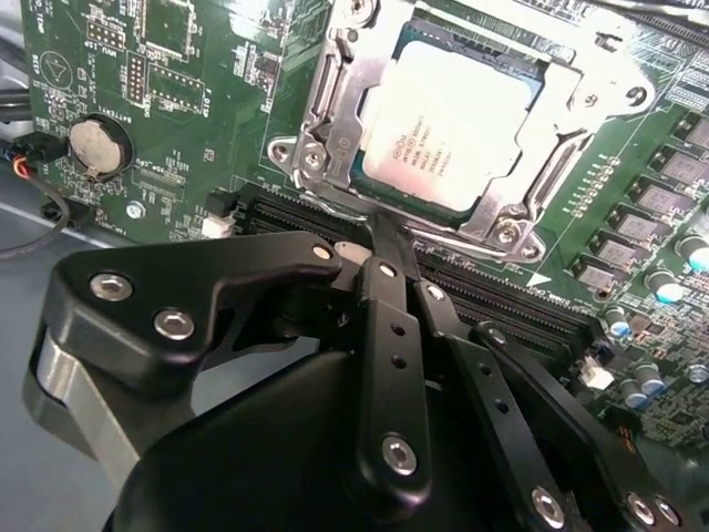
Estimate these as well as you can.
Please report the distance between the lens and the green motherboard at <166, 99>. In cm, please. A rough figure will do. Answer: About 15 cm.
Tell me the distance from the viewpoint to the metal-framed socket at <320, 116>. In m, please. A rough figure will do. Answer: About 0.14 m.
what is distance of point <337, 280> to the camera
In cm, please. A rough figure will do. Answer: About 12 cm.
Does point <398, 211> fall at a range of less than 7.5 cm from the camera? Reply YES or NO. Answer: NO.
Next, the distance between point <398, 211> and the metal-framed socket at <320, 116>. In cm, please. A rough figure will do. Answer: About 4 cm.
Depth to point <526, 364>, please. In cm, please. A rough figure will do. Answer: About 11 cm.
